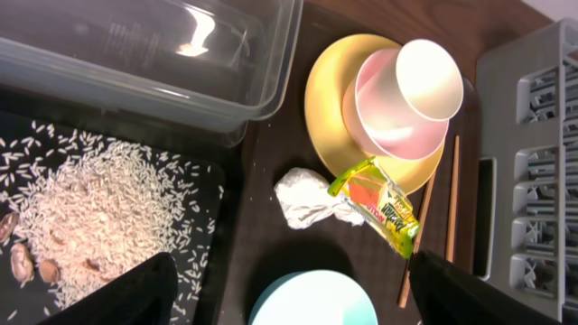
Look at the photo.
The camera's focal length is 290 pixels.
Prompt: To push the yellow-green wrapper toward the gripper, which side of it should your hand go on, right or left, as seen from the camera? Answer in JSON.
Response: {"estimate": "right"}

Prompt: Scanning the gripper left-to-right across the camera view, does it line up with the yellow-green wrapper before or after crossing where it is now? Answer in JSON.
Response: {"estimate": "after"}

